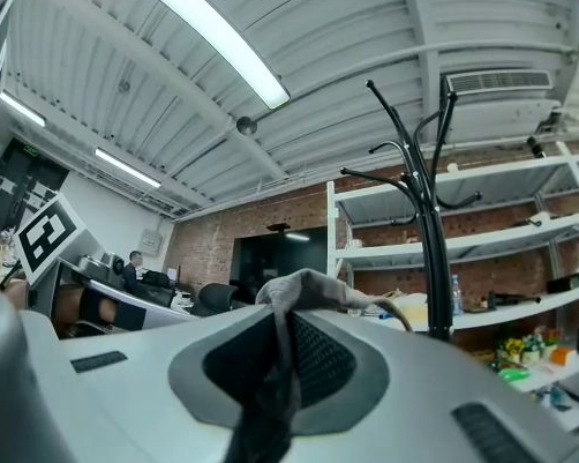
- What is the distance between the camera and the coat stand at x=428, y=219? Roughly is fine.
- 33 cm
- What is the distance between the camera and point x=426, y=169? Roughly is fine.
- 36 cm
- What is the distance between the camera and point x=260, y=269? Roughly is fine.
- 168 cm
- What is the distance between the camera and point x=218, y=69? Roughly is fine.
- 117 cm
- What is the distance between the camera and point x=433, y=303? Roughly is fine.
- 28 cm
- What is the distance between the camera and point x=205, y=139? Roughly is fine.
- 201 cm
